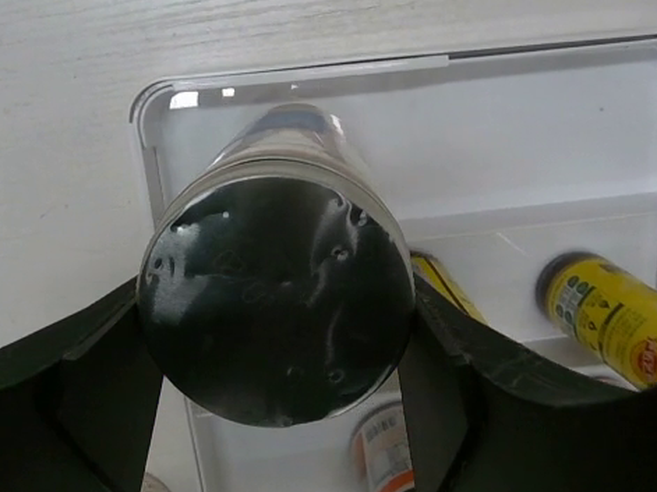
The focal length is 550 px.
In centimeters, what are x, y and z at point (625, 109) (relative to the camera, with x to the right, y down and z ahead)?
(15.2, -7.0, 28.2)

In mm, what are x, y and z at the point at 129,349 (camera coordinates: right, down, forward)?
(-41, 21, 110)

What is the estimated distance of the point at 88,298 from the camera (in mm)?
294

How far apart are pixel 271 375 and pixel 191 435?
8.60 inches

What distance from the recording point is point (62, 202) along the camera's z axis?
0.909ft

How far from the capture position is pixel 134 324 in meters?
0.114

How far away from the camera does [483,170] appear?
0.285 meters

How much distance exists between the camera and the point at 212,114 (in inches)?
10.28

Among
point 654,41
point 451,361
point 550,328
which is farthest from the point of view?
point 550,328

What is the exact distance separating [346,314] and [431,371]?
0.065ft

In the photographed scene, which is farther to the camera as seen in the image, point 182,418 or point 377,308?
point 182,418

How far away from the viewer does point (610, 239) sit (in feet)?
0.997

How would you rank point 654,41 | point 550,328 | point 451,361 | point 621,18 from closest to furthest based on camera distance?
point 451,361
point 654,41
point 621,18
point 550,328

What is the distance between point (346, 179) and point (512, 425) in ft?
0.207

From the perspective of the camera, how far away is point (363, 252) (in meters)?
0.109

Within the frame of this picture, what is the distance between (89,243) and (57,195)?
0.097 ft

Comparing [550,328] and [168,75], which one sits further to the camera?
[550,328]

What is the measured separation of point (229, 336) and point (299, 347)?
0.048ft

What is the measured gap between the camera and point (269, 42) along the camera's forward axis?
0.263 metres

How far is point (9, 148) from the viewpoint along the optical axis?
0.875 ft

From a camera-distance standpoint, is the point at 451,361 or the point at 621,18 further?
the point at 621,18

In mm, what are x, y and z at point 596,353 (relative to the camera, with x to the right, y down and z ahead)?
(124, 50, 261)

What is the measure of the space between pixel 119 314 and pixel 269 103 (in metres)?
0.174
